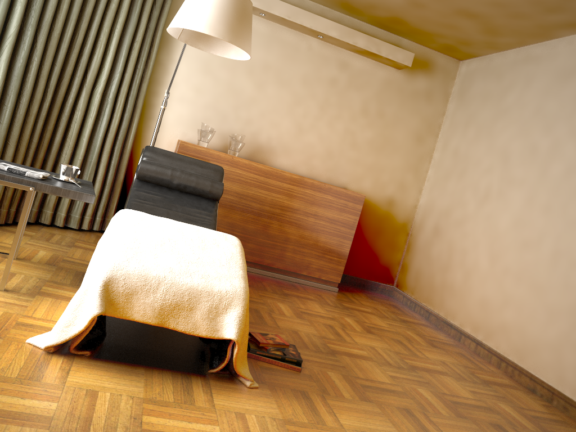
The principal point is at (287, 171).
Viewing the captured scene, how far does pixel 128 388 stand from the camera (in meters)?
1.75

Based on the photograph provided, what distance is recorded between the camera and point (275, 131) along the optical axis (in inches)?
181

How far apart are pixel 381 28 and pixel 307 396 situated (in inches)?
143

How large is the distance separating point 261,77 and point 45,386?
3342mm

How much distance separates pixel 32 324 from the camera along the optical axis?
2019 mm

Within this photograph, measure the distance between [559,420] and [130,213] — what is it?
2577mm

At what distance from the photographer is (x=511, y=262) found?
11.9 feet

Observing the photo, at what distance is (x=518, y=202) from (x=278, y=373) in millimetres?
2407

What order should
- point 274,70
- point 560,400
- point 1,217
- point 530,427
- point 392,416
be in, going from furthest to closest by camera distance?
point 274,70
point 1,217
point 560,400
point 530,427
point 392,416

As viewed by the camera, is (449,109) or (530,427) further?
(449,109)

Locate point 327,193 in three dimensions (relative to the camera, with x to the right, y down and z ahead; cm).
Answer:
(34, 19, 430)

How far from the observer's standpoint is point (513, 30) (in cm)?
392

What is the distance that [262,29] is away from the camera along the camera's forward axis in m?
4.50

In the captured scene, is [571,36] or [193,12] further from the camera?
[571,36]

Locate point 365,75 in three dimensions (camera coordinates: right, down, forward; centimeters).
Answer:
(74, -92, 478)

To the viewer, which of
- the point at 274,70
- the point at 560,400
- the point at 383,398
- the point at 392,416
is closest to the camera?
the point at 392,416

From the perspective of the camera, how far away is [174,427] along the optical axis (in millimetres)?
1596

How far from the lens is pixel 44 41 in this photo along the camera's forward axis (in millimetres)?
3231

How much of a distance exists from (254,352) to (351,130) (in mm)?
2842

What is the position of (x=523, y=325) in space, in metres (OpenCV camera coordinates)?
(1.60, 1.04, 3.37)

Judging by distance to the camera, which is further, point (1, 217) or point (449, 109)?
point (449, 109)

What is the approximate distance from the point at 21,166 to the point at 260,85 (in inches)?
92.1

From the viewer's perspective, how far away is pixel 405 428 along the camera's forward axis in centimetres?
208
